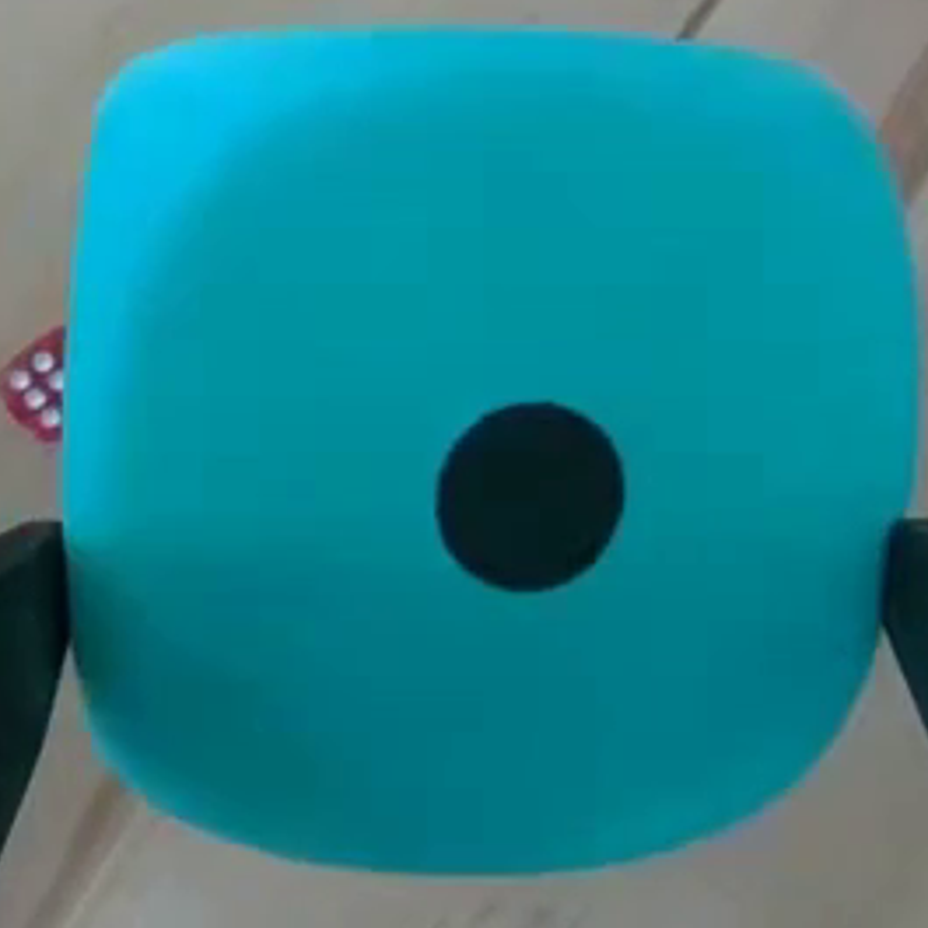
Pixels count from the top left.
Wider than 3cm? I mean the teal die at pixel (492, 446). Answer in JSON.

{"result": true}

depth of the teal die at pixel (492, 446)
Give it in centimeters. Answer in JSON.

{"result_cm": 10.2}

